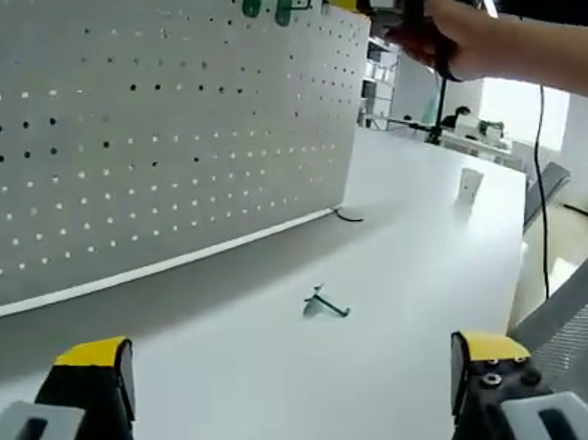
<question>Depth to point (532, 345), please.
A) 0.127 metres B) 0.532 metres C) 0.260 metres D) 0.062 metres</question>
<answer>C</answer>
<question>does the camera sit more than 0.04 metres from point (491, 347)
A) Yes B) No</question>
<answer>A</answer>
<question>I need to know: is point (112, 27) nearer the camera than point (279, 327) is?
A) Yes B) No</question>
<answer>A</answer>
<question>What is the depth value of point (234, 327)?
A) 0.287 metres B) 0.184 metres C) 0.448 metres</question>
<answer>A</answer>
